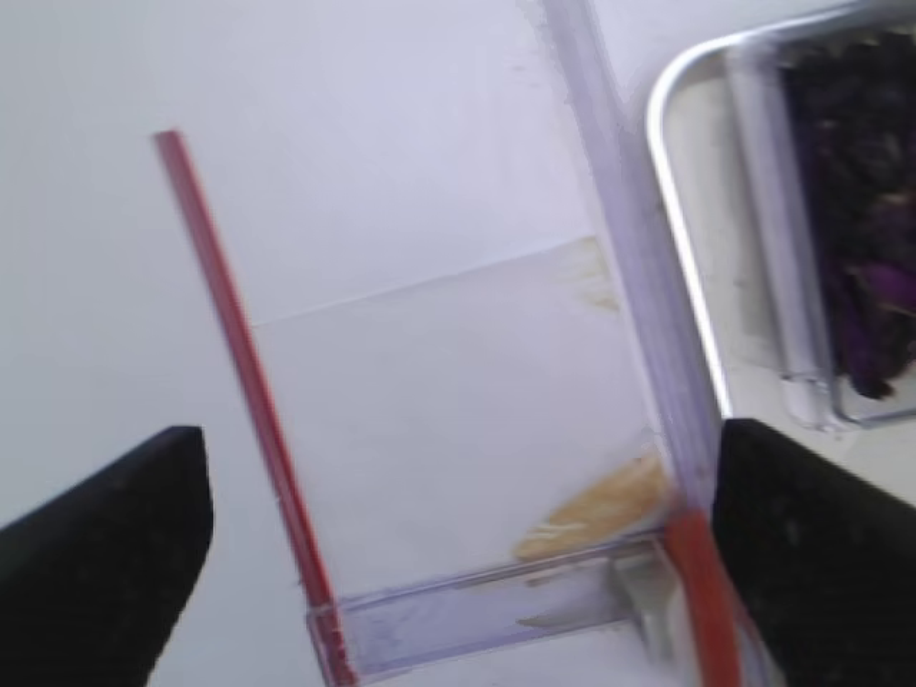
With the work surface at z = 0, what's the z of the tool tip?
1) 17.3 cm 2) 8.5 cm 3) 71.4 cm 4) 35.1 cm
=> 1) 17.3 cm
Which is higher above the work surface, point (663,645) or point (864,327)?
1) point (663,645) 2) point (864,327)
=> 1) point (663,645)
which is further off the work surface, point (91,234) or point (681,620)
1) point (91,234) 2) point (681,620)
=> 2) point (681,620)
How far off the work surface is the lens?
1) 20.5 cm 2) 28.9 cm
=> 2) 28.9 cm
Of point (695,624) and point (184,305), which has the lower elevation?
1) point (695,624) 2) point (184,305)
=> 2) point (184,305)
